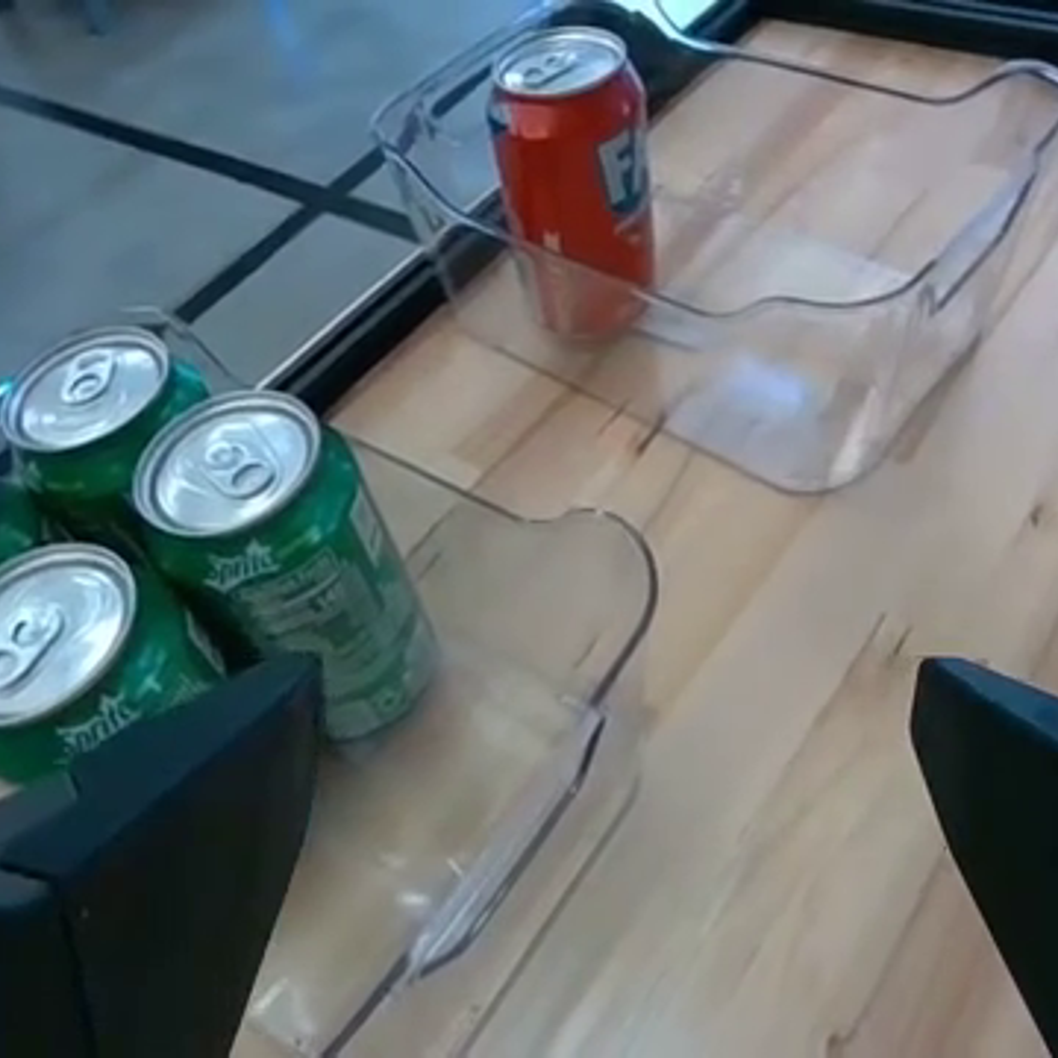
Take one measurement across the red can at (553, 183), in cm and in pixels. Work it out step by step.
Actual size ≈ 6.2 cm
Opposite edges: (502, 187), (649, 178)
Size in pixels = √((649 - 502)² + (187 - 178)²) = 147 px
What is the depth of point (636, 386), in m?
0.444
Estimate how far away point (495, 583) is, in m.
0.387
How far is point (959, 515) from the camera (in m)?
0.372
